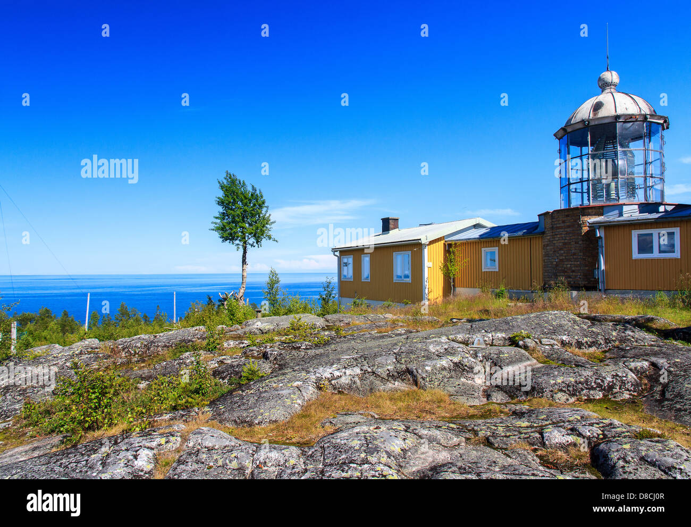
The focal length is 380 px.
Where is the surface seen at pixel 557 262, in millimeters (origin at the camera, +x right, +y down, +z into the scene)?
(7921, -40, 14148)

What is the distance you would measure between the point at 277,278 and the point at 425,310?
7.34 meters

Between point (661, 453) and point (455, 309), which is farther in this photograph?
point (455, 309)

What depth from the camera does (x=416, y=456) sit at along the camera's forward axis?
11.5 feet

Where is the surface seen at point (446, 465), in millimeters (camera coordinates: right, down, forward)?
(889, 1774, 3322)

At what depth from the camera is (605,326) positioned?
799cm

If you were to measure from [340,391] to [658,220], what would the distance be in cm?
1204

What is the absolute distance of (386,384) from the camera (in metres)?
6.09

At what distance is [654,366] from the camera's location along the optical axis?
5867 mm

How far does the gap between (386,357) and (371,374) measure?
518 millimetres

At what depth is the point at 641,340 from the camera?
7.36 meters

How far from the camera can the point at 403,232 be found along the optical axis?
21172 mm

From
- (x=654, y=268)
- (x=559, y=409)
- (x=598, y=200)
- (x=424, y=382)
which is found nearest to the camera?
(x=559, y=409)

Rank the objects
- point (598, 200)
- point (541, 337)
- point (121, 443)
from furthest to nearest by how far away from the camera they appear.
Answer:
1. point (598, 200)
2. point (541, 337)
3. point (121, 443)

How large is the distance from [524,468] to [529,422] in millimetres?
1155

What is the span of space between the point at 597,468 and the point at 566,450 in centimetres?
29

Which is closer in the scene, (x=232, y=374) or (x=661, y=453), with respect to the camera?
(x=661, y=453)

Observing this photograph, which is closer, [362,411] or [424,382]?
[362,411]

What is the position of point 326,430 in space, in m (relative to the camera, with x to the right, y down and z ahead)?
(-0.22, 1.93, 4.37)

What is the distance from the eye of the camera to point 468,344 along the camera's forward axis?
7.33m

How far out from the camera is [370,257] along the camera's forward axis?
20.2 metres

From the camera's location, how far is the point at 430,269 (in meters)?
17.4

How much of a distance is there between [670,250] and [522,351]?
8.86 meters
